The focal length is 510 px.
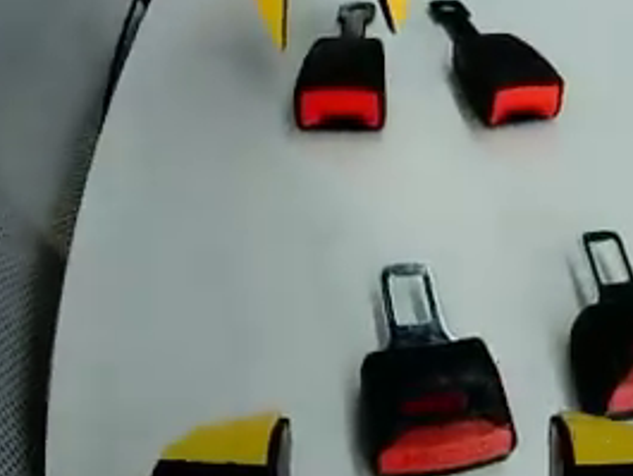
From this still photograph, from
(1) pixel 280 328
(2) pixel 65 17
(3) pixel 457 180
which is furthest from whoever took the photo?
(2) pixel 65 17

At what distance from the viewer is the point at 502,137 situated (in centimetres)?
27.5

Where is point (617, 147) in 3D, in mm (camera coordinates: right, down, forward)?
(180, -54, 263)

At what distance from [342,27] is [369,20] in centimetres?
2.8

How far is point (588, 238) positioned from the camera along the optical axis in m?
0.214

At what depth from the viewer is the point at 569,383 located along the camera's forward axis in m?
0.184

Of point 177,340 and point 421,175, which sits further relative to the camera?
point 421,175

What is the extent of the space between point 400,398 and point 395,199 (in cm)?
11.7

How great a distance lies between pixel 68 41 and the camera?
0.325 meters

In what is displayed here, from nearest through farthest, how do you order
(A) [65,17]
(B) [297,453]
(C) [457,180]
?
1. (B) [297,453]
2. (C) [457,180]
3. (A) [65,17]

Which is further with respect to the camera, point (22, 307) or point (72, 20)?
point (72, 20)

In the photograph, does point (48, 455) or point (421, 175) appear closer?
point (48, 455)

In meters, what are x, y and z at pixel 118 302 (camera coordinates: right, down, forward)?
(-0.096, 0.031, 0.230)

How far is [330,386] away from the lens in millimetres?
197

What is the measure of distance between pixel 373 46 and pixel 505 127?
94mm

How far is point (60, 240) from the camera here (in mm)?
283

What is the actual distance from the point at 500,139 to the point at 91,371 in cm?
24.7

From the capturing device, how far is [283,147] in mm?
285

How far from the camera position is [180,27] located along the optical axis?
0.388 meters

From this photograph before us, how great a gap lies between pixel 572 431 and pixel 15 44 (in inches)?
13.68

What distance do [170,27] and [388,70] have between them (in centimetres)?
19.7

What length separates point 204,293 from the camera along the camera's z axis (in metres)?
0.230

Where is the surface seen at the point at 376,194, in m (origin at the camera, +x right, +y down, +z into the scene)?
(0.030, -0.022, 0.257)
